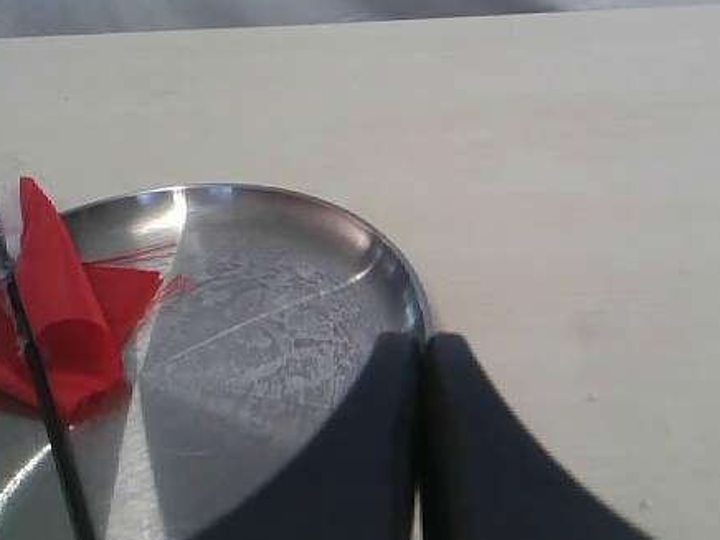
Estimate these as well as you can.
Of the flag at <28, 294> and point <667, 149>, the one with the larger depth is point <667, 149>.
